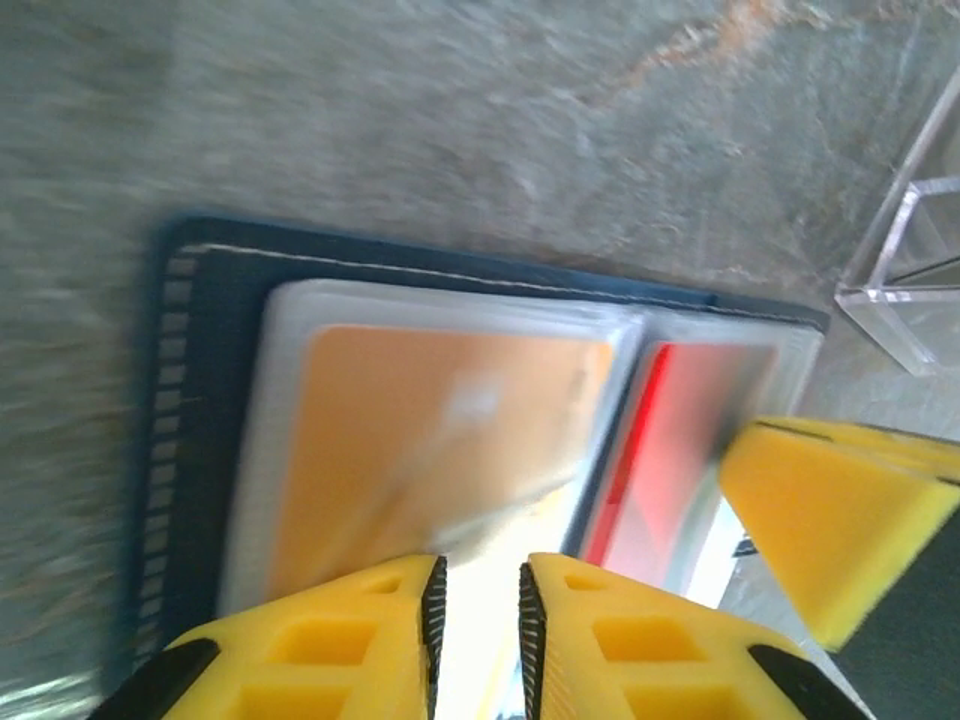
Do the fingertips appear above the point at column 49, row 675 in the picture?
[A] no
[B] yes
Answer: [B]
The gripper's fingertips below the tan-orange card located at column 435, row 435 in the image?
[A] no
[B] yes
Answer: [B]
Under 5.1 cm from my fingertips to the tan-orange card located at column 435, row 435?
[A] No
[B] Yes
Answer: [B]
